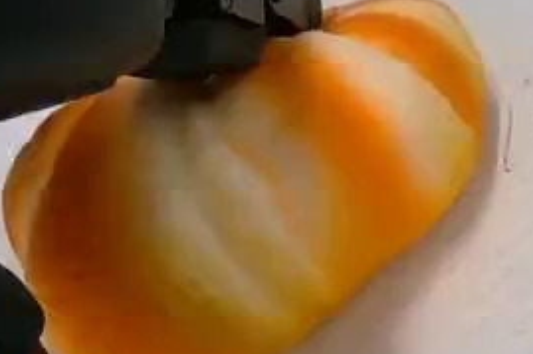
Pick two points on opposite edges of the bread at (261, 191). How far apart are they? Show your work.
Actual size ≈ 5.1 cm
Edges: (224, 82), (310, 335)
Size in pixels = sqrt((310 - 224)^2 + (335 - 82)^2) = 267 px
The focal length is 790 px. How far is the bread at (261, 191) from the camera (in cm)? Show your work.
Depth = focal length * actual size / size in pixels = 790 * 5.1 / 267 = 15.1 cm
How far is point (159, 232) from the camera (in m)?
0.142
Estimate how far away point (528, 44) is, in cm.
18.4
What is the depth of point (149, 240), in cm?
14.3
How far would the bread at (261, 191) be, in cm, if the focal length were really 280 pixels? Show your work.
Depth = focal length * actual size / size in pixels = 280 * 5.1 / 267 = 5.3 cm
